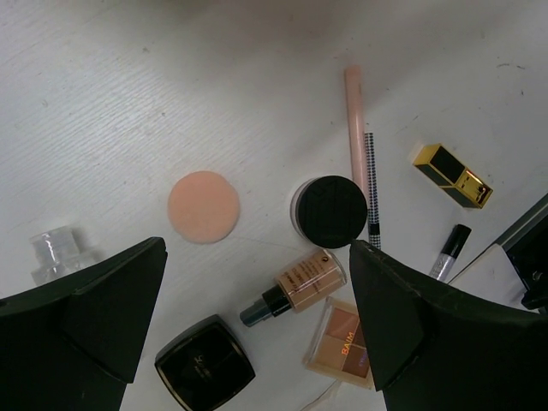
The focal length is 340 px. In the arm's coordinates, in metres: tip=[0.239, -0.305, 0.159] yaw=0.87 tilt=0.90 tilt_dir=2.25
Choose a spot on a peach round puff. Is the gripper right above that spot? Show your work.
Peach round puff: pixel (204, 206)
Spot straight below the gripper: (223, 227)
Gap right in the picture: about -0.017 m
Gap up in the picture: about 0.018 m
Picture right, in the arm's axes = (cos(yaw), sin(yaw)) = (cos(0.87), sin(0.87)) = (0.645, 0.764)
Picture up, in the arm's axes = (-sin(yaw), cos(yaw)) = (-0.764, 0.645)
Move = gap right * picture right + gap up * picture up = -0.017 * (0.645, 0.764) + 0.018 * (-0.764, 0.645) = (-0.025, -0.001) m
New position = tip + move = (0.239, -0.305) + (-0.025, -0.001) = (0.214, -0.306) m
Length of the move = sqrt((-0.025)^2 + (-0.001)^2) = 0.025 m
Lined up (within 0.02 m)? 0.025 >= 0.02, so no
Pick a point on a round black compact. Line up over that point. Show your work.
Round black compact: pixel (330, 211)
Spot straight below the gripper: (223, 227)
Gap right in the picture: about 0.087 m
Gap up in the picture: about 0.013 m
Picture right, in the arm's axes = (cos(yaw), sin(yaw)) = (cos(0.87), sin(0.87)) = (0.645, 0.764)
Picture up, in the arm's axes = (-sin(yaw), cos(yaw)) = (-0.764, 0.645)
Move = gap right * picture right + gap up * picture up = 0.087 * (0.645, 0.764) + 0.013 * (-0.764, 0.645) = (0.046, 0.075) m
New position = tip + move = (0.239, -0.305) + (0.046, 0.075) = (0.285, -0.230) m
Length of the move = sqrt(0.046^2 + 0.075^2) = 0.088 m
Already lined up (within 0.02 m)? 0.088 >= 0.02, so no
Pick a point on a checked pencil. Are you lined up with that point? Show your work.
Checked pencil: pixel (371, 188)
Spot straight below the gripper: (223, 227)
Gap right in the picture: about 0.136 m
Gap up in the picture: about 0.035 m
Picture right, in the arm's axes = (cos(yaw), sin(yaw)) = (cos(0.87), sin(0.87)) = (0.645, 0.764)
Picture up, in the arm's axes = (-sin(yaw), cos(yaw)) = (-0.764, 0.645)
Move = gap right * picture right + gap up * picture up = 0.136 * (0.645, 0.764) + 0.035 * (-0.764, 0.645) = (0.061, 0.126) m
New position = tip + move = (0.239, -0.305) + (0.061, 0.126) = (0.300, -0.179) m
Length of the move = sqrt(0.061^2 + 0.126^2) = 0.140 m
Lined up (within 0.02 m)? 0.140 >= 0.02, so no
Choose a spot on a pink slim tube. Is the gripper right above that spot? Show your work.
Pink slim tube: pixel (354, 120)
Spot straight below the gripper: (223, 227)
Gap right in the picture: about 0.118 m
Gap up in the picture: about 0.097 m
Picture right, in the arm's axes = (cos(yaw), sin(yaw)) = (cos(0.87), sin(0.87)) = (0.645, 0.764)
Picture up, in the arm's axes = (-sin(yaw), cos(yaw)) = (-0.764, 0.645)
Move = gap right * picture right + gap up * picture up = 0.118 * (0.645, 0.764) + 0.097 * (-0.764, 0.645) = (0.002, 0.153) m
New position = tip + move = (0.239, -0.305) + (0.002, 0.153) = (0.241, -0.152) m
Length of the move = sqrt(0.002^2 + 0.153^2) = 0.153 m
Lined up (within 0.02 m)? 0.153 >= 0.02, so no
